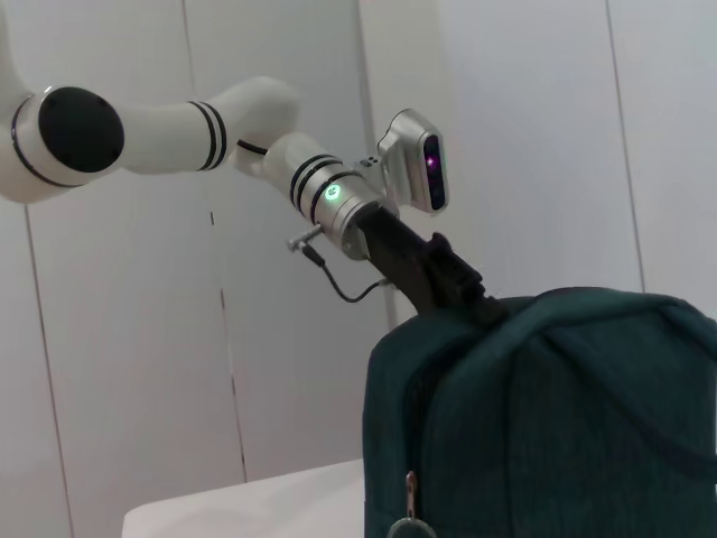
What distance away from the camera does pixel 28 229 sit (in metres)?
1.421

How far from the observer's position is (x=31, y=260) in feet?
4.666

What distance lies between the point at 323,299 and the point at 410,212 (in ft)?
1.032

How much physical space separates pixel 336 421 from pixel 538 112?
0.901 m

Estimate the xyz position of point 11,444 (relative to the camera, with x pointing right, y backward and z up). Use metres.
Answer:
(-0.726, -1.403, -0.354)

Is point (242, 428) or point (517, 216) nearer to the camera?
point (517, 216)

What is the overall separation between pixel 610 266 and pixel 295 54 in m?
0.990

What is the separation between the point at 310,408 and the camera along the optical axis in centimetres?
154.0

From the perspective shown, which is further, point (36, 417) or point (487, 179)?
point (36, 417)

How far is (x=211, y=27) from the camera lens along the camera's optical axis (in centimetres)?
151.2

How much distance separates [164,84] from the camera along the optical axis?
4.881ft

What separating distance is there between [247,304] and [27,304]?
44.6cm

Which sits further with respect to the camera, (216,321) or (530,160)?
(216,321)

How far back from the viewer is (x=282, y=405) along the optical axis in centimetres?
152.8

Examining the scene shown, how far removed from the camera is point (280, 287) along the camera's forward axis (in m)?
1.532

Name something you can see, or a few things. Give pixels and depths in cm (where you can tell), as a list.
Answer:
- pale panelled wall (112,337): 145.4 cm
- bag (559,416)

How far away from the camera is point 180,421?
148.1 cm

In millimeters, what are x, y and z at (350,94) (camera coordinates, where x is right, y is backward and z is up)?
(-37, -1570, 410)
